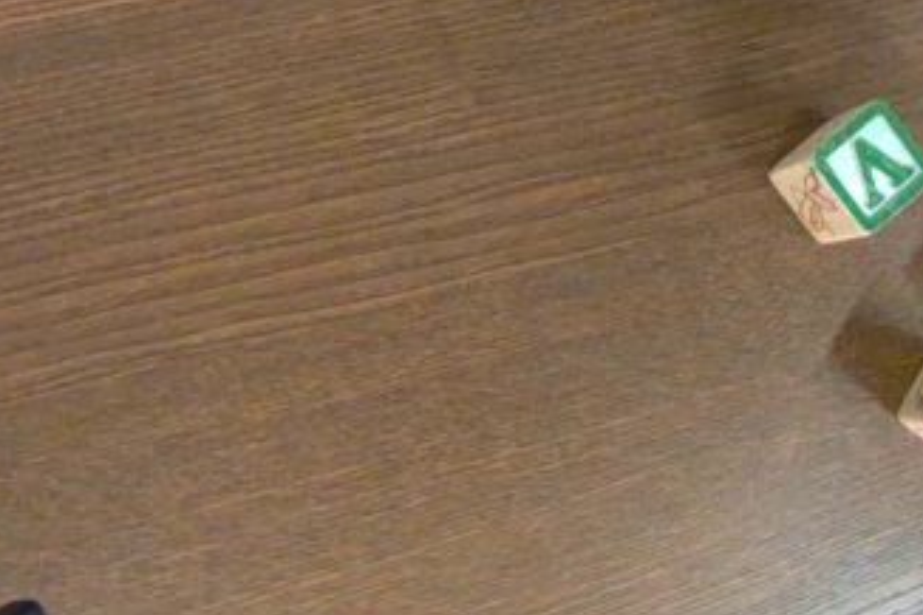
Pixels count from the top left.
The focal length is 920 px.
Determine whether the green-V cube seen at (850, 177) is narrower than 2 cm.
=> no
